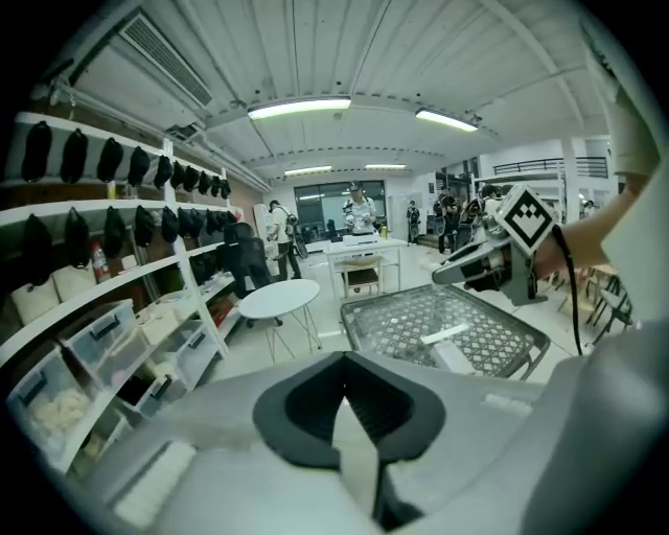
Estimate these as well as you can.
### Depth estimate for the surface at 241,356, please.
1.25 m

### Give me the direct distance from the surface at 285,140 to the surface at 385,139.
2.12 m

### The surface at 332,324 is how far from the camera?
1.64 m

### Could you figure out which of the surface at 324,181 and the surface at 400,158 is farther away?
The surface at 324,181

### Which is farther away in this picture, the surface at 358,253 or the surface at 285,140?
The surface at 285,140

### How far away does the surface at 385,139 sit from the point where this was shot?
2.78 m

